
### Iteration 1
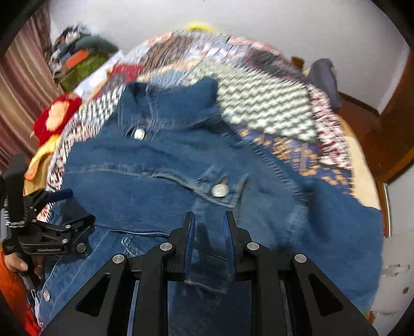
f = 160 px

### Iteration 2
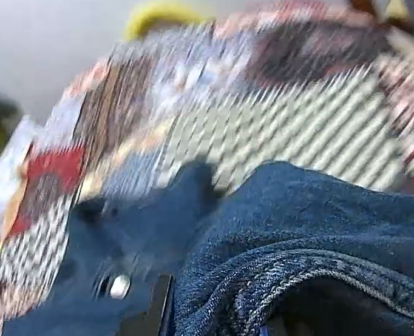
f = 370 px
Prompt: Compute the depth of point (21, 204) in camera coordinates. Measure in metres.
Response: 0.719

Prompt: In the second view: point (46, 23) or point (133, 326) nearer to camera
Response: point (133, 326)

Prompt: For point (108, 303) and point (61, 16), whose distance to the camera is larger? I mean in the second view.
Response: point (61, 16)

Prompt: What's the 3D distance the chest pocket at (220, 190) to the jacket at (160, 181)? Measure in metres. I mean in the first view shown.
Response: 0.079

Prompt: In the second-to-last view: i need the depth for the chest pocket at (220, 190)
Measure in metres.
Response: 0.182

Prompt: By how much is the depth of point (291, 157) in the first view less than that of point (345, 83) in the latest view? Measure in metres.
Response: 0.224

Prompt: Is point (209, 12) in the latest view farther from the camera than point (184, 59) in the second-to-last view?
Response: yes

